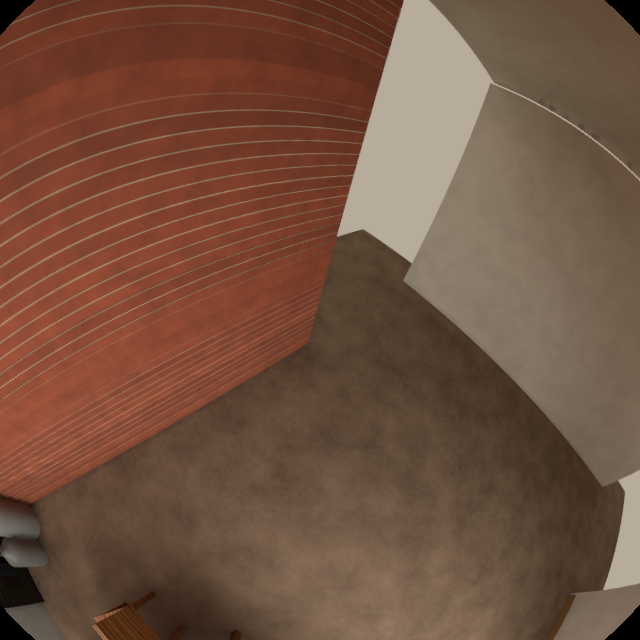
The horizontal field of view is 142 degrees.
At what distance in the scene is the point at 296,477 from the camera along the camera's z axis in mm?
1926

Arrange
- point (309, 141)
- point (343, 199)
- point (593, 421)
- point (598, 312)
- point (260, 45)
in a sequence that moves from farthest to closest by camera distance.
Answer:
point (593, 421), point (598, 312), point (343, 199), point (309, 141), point (260, 45)

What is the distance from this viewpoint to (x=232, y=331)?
69.49 inches

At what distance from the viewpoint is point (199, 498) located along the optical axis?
63.56 inches

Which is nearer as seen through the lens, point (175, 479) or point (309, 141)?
point (309, 141)

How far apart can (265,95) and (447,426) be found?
10.464 feet

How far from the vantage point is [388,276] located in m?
4.042

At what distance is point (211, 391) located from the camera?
2.102 meters

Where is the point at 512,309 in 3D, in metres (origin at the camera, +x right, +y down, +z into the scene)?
(2.587, -0.141, 2.799)

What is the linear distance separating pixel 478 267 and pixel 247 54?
3.413 metres

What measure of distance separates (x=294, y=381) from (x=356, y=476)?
3.660 ft

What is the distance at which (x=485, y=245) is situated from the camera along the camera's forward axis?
277.0 centimetres

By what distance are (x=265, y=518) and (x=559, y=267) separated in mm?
4005

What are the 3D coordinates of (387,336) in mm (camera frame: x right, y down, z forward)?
(854, 209, 3186)

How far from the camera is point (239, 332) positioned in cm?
183.4

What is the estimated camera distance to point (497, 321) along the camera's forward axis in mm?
3042

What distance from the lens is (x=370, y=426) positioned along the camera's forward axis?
2.366m

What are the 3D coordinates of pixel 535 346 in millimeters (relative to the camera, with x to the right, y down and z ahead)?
(2968, 365, 2676)

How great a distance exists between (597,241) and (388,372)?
3018mm

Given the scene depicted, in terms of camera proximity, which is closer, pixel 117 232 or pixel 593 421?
pixel 117 232

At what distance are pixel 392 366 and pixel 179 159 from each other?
2800 millimetres

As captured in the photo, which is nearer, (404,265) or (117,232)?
(117,232)

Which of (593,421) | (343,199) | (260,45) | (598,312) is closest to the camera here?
(260,45)
